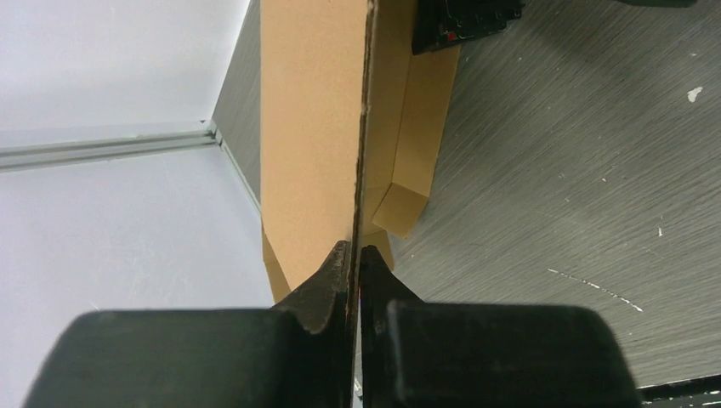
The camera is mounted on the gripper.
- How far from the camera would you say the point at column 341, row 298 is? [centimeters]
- 8.9 centimeters
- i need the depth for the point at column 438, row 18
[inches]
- 12.6 inches
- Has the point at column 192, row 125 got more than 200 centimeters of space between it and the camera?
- no
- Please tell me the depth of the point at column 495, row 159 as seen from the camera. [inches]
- 14.8 inches
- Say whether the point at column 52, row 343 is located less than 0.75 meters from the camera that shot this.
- yes
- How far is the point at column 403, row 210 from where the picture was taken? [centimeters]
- 46.2 centimeters
